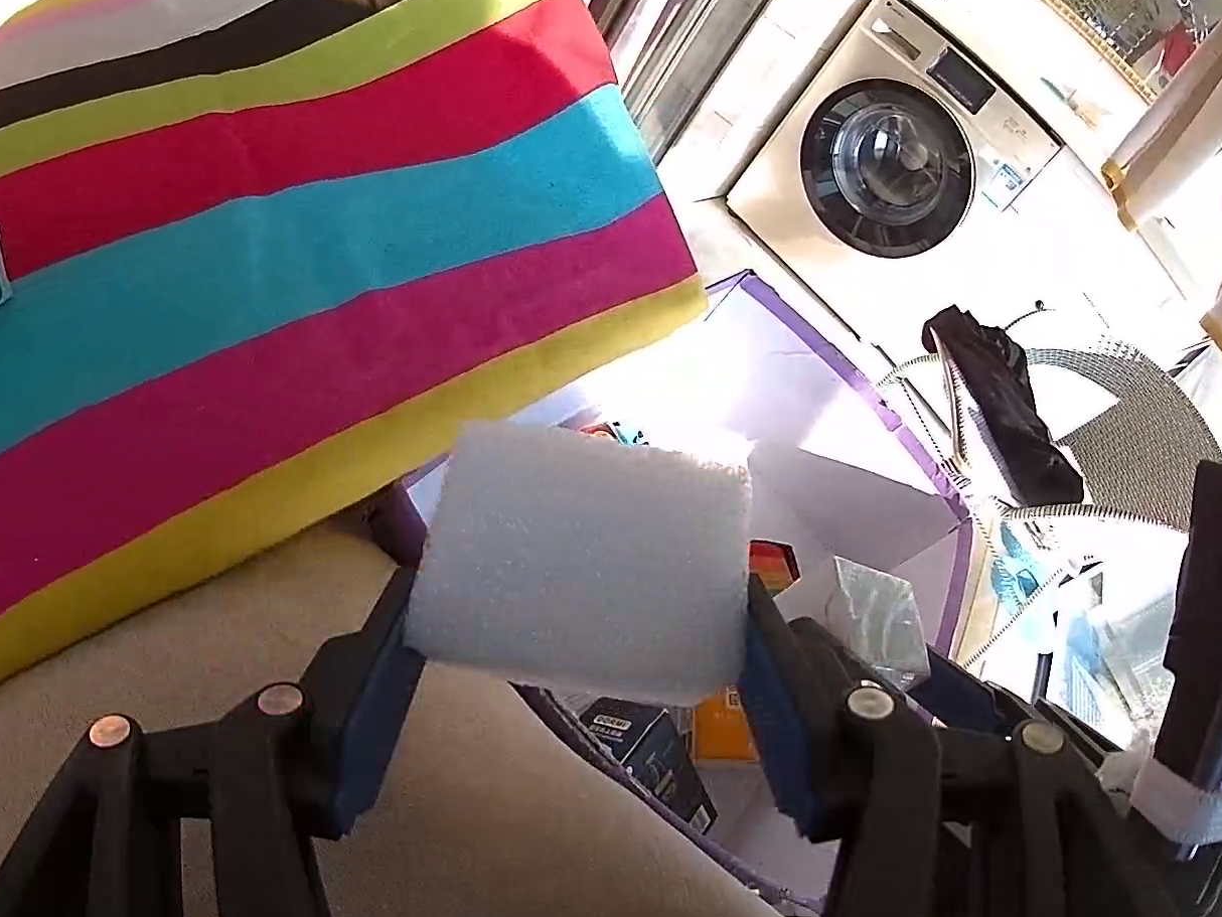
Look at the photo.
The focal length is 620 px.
For my lab report, what is the width of the white foam block located at (586, 564)? -> approximately 5.6 cm
Which has the larger depth value, the white foam block located at (586, 564) or the striped cloth located at (198, 216)? -> the striped cloth
Q: distance between the white foam block located at (586, 564) and the striped cloth located at (198, 216)? -> approximately 18.4 cm
